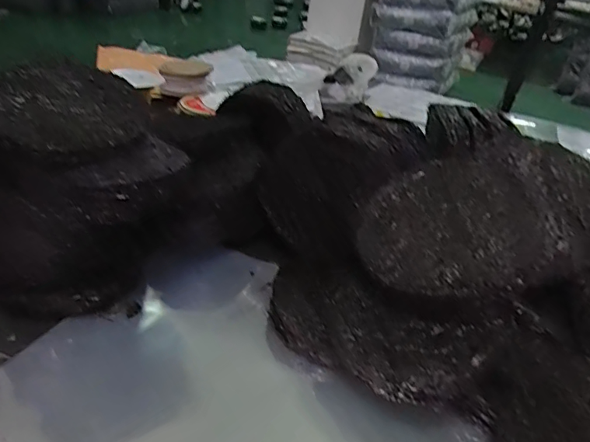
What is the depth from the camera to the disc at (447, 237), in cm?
59.2
